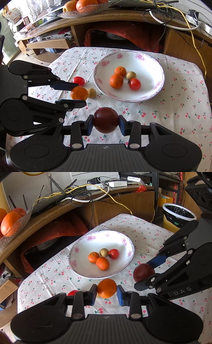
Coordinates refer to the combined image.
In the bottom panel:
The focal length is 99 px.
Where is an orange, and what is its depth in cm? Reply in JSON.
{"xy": [106, 288], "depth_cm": 14.2}
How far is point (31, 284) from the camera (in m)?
0.242
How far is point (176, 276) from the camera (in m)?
0.082
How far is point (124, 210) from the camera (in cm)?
41.3
